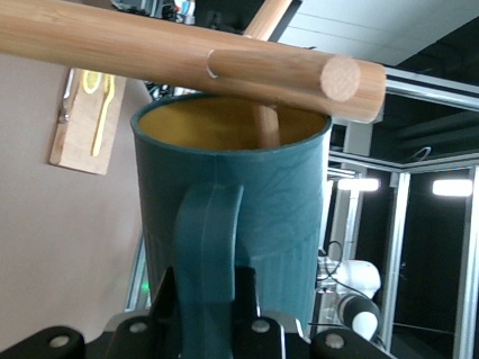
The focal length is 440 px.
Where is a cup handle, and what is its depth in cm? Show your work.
Location: (208, 268)
Opposite edges: (175, 285), (234, 289)
Size in the image = √((234 - 175)² + (289 - 285)²) = 59 px
True size ≈ 1.7 cm
Distance from the camera = focal length · true size / size in the image = 440 · 1.7 / 59 = 12.7 cm
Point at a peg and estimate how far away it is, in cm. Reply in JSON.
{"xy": [267, 126], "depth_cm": 18.2}
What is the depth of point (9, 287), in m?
0.585
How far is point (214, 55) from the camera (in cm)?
15.9
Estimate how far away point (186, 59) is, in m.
0.163
